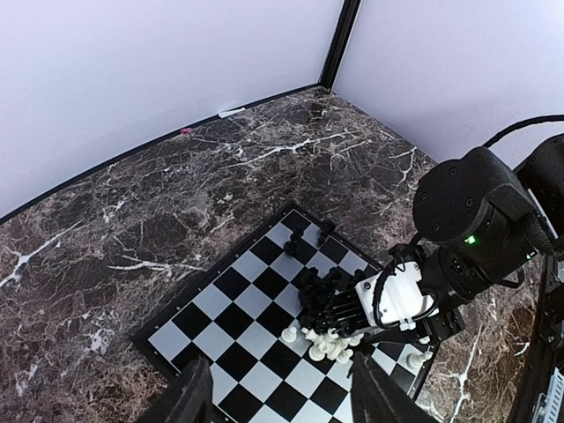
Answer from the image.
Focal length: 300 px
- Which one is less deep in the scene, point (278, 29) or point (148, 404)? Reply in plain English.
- Of point (278, 29) and point (148, 404), the shallower in depth is point (148, 404).
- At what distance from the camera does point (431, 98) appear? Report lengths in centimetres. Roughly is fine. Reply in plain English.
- From the lens, point (431, 98) is about 63 cm away.
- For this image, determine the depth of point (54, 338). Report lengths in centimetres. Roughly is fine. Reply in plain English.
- Looking through the camera, point (54, 338) is about 26 cm away.
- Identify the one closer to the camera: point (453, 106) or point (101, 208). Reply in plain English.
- Depth-wise, of point (453, 106) and point (101, 208), the nearer is point (101, 208).
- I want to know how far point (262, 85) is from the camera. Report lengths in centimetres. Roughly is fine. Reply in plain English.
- Along the camera's viewing axis, point (262, 85) is 64 cm out.
